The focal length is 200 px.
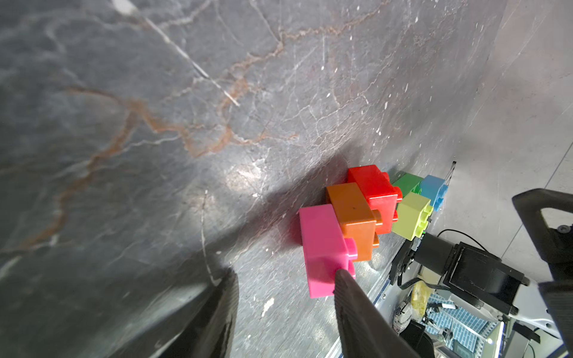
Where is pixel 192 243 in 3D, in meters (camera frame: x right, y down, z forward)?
(-0.034, 0.025, 0.074)

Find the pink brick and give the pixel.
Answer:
(322,248)

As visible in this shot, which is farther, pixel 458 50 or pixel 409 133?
pixel 458 50

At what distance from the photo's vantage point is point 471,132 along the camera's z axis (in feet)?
1.78

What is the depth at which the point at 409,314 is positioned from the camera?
62.6cm

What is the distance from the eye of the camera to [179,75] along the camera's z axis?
0.06 metres

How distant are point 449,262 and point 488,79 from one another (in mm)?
424

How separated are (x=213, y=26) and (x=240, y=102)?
0.02m

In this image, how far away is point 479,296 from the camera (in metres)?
0.33

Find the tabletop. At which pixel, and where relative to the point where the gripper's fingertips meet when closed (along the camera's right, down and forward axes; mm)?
(186, 124), offset (-30, -63, -36)

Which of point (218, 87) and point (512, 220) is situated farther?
point (512, 220)

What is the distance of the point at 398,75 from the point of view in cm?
14.7

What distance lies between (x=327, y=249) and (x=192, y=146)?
68mm

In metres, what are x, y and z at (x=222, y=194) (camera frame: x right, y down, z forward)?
(-0.024, 0.008, 0.076)

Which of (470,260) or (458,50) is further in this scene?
(470,260)

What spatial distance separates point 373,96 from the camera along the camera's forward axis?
0.13 m

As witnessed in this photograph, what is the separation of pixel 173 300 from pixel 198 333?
1.9cm

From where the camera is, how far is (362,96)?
0.12 m

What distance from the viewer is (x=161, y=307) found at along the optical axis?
0.239 ft
